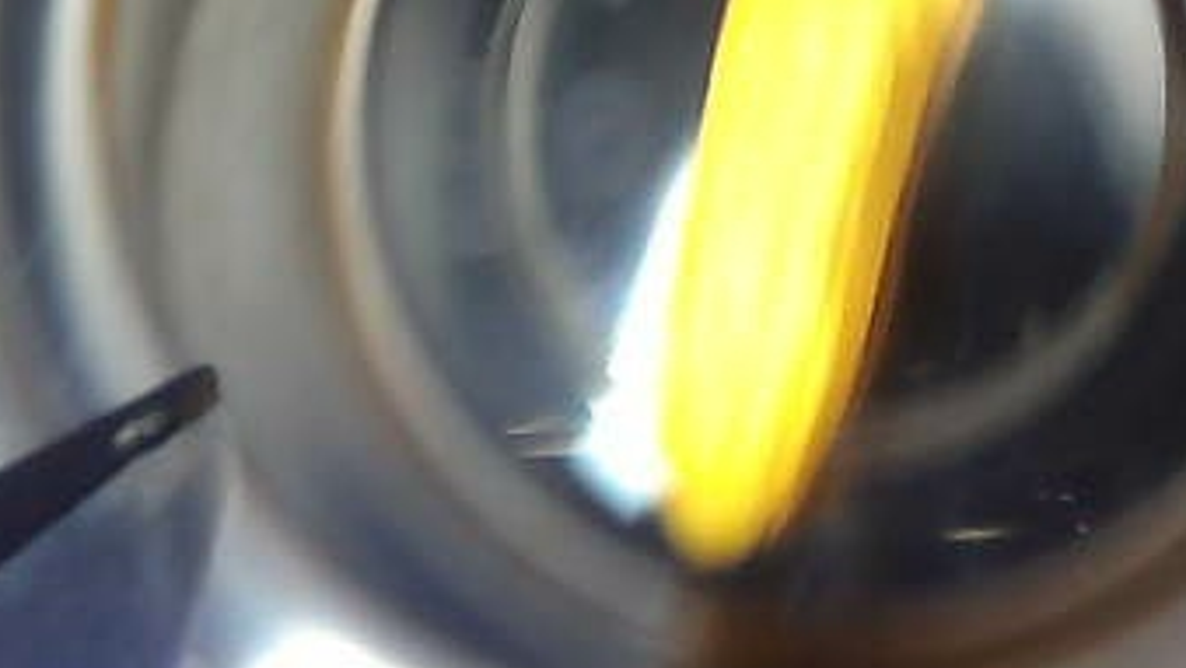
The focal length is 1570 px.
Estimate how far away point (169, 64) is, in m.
0.250
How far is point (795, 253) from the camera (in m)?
0.244
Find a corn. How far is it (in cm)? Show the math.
Pixel: (827, 124)
Endpoints: (701, 119), (919, 180)
Size in the image = √((919 − 701)² + (180 − 119)²) = 226 px
Physical size ≈ 3.7 cm
Distance = focal length × physical size ÷ size in the image = 1570 × 3.7 ÷ 226 = 25.7 cm
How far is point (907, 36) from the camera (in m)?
0.249
